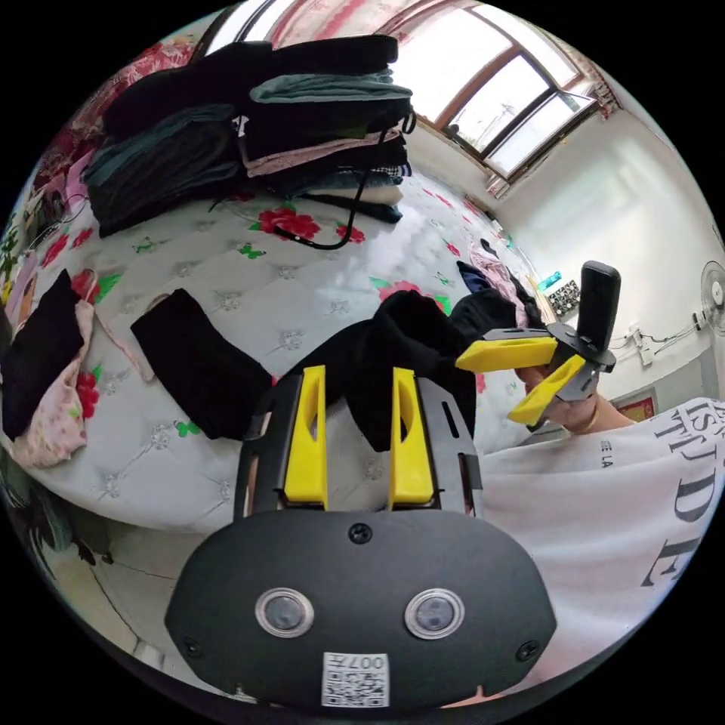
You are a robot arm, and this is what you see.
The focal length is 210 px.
point (504, 396) depth (from camera): 56.8 centimeters
point (196, 250) / point (497, 239) distance: 207.1 centimeters
point (497, 239) z distance from camera: 144.5 centimeters
point (319, 317) distance to camera: 39.9 centimeters
